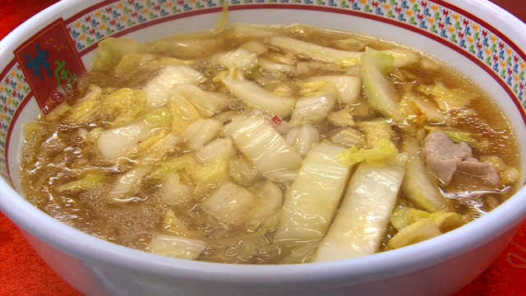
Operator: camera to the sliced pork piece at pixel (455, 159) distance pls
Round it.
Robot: 11 inches
